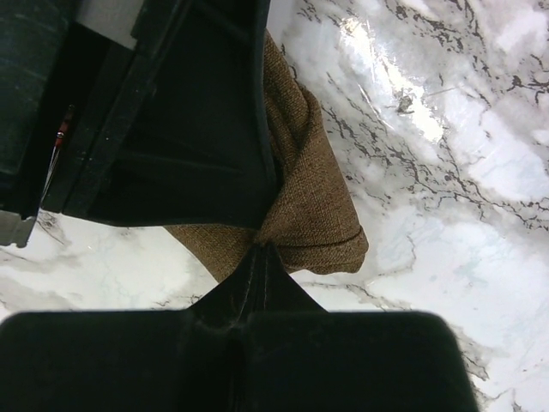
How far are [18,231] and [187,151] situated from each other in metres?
0.047

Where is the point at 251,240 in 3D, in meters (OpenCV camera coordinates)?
(-0.011, 0.014, 0.148)

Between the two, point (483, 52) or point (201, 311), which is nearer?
point (201, 311)

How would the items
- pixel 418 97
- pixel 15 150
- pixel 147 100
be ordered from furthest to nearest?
1. pixel 418 97
2. pixel 147 100
3. pixel 15 150

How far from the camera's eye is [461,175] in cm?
15.1

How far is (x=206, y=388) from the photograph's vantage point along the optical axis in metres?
0.048

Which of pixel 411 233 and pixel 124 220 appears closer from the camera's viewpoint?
pixel 124 220

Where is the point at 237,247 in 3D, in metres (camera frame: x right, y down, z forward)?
(-0.018, 0.018, 0.151)

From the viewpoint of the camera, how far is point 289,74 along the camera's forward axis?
0.123 metres

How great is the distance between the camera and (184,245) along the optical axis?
0.160 m

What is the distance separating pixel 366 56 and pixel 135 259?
0.493 feet

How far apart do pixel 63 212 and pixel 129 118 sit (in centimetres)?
3.2

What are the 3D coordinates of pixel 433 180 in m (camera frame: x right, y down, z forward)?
(0.072, -0.012, 0.153)

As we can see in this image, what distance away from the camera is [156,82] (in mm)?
83

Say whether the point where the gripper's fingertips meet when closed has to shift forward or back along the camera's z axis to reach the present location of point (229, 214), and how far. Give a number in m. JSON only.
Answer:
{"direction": "back", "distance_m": 0.020}

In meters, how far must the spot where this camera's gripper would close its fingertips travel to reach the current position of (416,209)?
0.076

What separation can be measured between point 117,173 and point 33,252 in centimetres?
12.6

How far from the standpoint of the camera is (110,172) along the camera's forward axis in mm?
95

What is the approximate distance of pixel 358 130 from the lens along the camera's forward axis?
14.2 cm

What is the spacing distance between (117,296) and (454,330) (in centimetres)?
20.4

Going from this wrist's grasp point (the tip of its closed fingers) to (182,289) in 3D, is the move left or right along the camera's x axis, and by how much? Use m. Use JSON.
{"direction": "left", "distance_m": 0.048}

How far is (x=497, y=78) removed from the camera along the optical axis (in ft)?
0.425

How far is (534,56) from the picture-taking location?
0.125 metres

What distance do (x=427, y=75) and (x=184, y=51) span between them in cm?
9.6

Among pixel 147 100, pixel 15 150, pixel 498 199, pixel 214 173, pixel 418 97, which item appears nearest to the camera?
pixel 15 150

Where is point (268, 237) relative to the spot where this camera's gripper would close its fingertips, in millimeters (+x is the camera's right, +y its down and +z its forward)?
(3, -8, -11)

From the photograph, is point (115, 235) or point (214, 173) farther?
point (115, 235)
